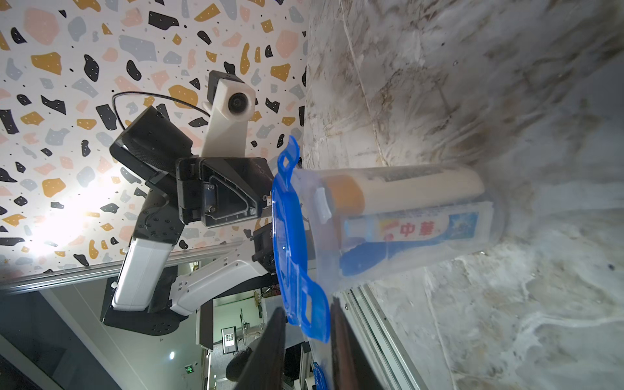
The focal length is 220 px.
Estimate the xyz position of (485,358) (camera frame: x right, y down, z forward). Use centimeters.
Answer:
(14.0, 12.1, 17.1)

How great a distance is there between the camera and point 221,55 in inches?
21.23

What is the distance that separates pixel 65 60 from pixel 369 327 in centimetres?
78.6

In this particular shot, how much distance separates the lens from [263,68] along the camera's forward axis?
1.891 ft

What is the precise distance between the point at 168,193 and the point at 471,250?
1.066ft

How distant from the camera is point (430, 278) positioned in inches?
8.53

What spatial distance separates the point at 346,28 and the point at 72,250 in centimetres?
92.3

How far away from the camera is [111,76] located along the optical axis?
1.653 ft

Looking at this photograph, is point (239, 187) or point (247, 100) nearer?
point (239, 187)

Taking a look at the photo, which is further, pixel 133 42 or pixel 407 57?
pixel 133 42

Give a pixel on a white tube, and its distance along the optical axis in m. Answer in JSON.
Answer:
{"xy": [422, 229], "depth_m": 0.144}

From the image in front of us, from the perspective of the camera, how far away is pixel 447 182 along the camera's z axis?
150 mm

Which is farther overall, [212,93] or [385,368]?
[385,368]

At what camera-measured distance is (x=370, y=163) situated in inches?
11.81

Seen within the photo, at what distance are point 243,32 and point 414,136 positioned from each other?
0.509m

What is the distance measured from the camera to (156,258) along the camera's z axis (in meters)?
0.329

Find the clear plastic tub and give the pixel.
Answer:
(438, 252)

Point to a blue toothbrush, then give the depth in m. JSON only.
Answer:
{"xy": [364, 260], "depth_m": 0.131}

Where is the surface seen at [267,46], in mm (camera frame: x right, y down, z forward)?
(-101, -348, 555)

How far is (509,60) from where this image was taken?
0.139 meters
